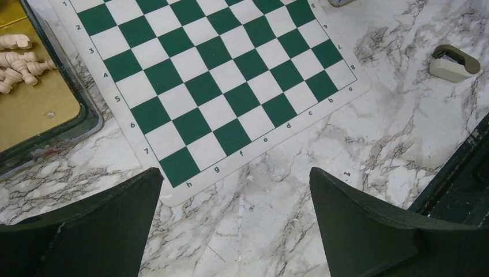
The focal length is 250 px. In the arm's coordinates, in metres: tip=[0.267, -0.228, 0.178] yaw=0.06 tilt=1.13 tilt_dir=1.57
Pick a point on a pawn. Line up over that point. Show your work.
Pawn: pixel (19, 64)
Going straight down, the gripper lands at: (221, 190)
Error right in the image ≈ -0.233 m
Error up in the image ≈ 0.135 m
Image right, in the arm's axes = (cos(yaw), sin(yaw)) = (cos(0.06), sin(0.06)) = (0.998, 0.060)
Image up, in the arm's axes = (-sin(yaw), cos(yaw)) = (-0.060, 0.998)
Move = error right * image right + error up * image up = -0.233 * (0.998, 0.060) + 0.135 * (-0.060, 0.998) = (-0.241, 0.121) m
New position = tip + move = (0.267, -0.228) + (-0.241, 0.121) = (0.026, -0.107) m
Length of the move = sqrt((-0.241)^2 + 0.121^2) = 0.270 m
Lined up before the move (within 0.02 m)? 0.270 >= 0.02, so no
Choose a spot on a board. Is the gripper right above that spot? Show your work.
Board: pixel (219, 72)
Going straight down, the gripper lands at: (221, 190)
Error right in the image ≈ -0.006 m
Error up in the image ≈ 0.155 m
Image right, in the arm's axes = (cos(yaw), sin(yaw)) = (cos(0.06), sin(0.06)) = (0.998, 0.060)
Image up, in the arm's axes = (-sin(yaw), cos(yaw)) = (-0.060, 0.998)
Move = error right * image right + error up * image up = -0.006 * (0.998, 0.060) + 0.155 * (-0.060, 0.998) = (-0.015, 0.154) m
New position = tip + move = (0.267, -0.228) + (-0.015, 0.154) = (0.252, -0.074) m
Length of the move = sqrt((-0.015)^2 + 0.154^2) = 0.155 m
Lined up (within 0.02 m)? 0.155 >= 0.02, so no
